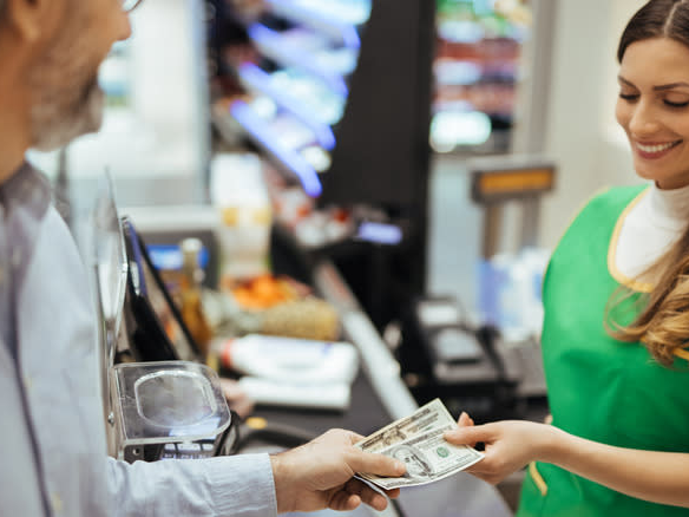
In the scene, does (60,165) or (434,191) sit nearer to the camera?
(60,165)

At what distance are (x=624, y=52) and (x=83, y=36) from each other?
0.91 metres

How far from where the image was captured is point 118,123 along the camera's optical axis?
16.7 ft

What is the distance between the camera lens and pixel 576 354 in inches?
59.2

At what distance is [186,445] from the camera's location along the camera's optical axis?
1399 mm

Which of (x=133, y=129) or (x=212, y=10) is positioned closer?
(x=133, y=129)

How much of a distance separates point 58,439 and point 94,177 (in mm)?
3837

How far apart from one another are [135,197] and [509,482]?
9.69 feet

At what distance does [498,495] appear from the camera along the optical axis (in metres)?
1.90

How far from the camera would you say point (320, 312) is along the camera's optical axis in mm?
2908

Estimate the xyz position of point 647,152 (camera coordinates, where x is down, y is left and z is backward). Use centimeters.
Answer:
(-18, -51, -140)

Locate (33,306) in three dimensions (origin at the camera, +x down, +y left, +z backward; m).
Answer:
(0.06, 0.39, -1.05)

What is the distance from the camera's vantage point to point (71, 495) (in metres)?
1.08

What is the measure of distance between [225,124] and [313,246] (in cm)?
267

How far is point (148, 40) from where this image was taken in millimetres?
4817

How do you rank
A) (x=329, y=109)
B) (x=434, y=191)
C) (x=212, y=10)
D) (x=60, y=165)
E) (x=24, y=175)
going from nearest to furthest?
(x=24, y=175), (x=60, y=165), (x=329, y=109), (x=212, y=10), (x=434, y=191)

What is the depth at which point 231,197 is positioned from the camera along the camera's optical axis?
3.45 metres

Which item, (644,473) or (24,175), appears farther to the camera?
(644,473)

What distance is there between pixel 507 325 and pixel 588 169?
654 millimetres

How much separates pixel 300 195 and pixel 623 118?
3.74m

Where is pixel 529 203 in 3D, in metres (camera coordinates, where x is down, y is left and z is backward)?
(-0.23, -0.77, -3.45)

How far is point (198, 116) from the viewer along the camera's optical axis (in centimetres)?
414

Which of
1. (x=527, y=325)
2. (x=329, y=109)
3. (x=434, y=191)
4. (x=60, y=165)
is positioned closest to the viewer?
(x=527, y=325)
